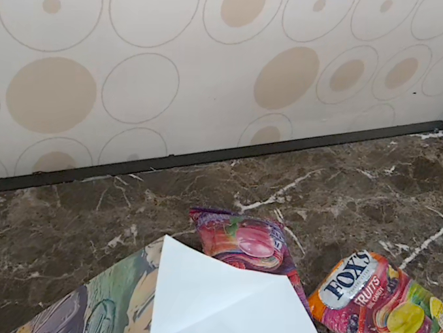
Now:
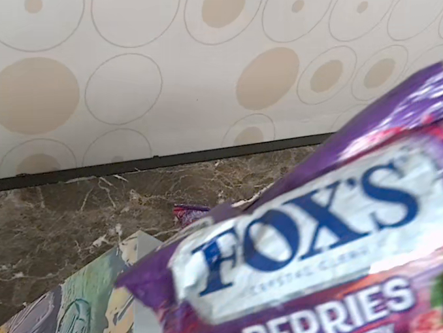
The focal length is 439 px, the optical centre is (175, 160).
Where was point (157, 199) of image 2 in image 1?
[172, 199]
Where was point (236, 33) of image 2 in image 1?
[255, 33]
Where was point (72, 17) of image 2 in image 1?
[90, 17]
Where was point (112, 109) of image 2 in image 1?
[129, 108]
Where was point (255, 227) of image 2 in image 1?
moved
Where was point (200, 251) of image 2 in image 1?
moved
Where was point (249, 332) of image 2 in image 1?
moved
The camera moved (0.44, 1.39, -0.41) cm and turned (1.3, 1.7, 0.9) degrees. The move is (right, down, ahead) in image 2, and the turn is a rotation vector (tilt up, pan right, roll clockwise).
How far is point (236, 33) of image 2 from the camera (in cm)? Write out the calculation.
In image 1: (255, 33)
Lens distortion: small, but non-square pixels can throw off triangulation
Depth by eye ≈ 57.2 cm
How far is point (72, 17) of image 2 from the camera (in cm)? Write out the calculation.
In image 1: (90, 17)
Lens distortion: small, but non-square pixels can throw off triangulation
Depth by eye ≈ 47.2 cm
